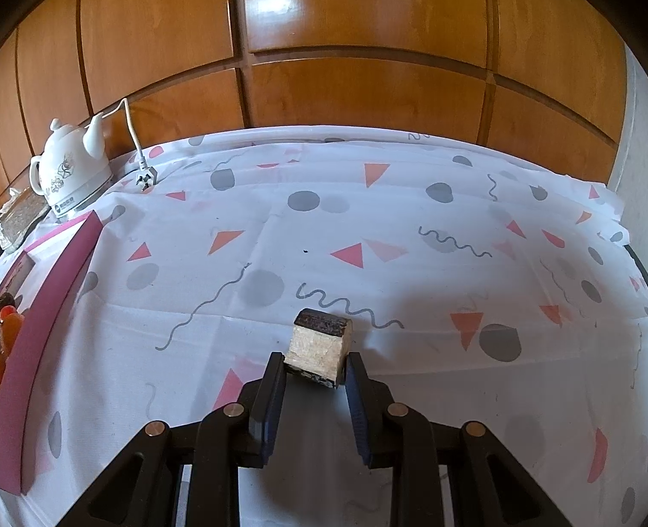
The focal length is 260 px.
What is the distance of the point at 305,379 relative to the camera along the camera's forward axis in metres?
0.12

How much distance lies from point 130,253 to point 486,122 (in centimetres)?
51.3

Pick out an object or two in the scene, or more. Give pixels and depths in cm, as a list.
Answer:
- cut chunk (319,348): 11.0 cm
- table (406,230): 21.7 cm

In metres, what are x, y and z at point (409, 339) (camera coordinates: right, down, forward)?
(0.048, 0.041, 0.136)

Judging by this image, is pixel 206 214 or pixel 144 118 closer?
pixel 206 214

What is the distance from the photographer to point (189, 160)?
372 mm

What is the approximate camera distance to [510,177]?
1.014ft

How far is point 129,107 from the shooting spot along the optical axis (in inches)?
13.54

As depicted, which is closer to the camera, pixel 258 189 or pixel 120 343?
pixel 120 343

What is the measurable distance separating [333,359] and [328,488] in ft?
0.19

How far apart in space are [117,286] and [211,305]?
0.315 ft

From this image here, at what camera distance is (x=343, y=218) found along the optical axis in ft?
0.75

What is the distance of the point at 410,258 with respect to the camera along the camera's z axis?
0.624 feet

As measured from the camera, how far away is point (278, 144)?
14.02 inches

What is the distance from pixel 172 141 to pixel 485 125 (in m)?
0.55

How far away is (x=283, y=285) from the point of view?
17.1 cm

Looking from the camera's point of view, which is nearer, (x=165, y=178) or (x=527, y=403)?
(x=527, y=403)

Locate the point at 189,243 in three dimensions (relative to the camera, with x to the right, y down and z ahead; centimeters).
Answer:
(-11.5, -1.9, 20.6)
